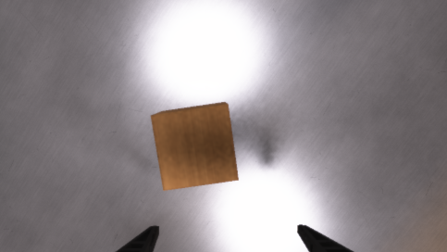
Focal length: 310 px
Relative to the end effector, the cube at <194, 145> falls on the left.
